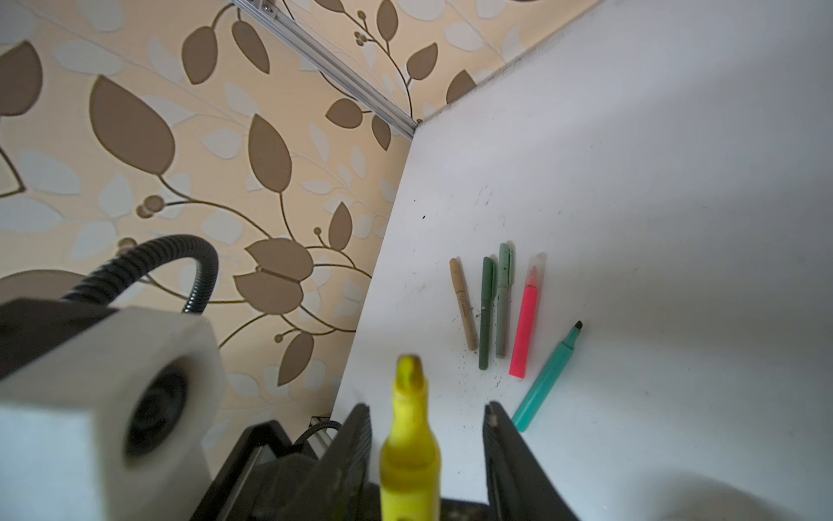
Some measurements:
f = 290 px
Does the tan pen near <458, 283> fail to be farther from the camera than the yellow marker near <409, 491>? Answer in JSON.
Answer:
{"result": "no"}
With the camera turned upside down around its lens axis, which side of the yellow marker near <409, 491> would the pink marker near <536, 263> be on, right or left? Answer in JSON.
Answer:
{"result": "left"}
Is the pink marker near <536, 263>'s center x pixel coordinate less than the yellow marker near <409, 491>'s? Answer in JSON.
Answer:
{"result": "no"}
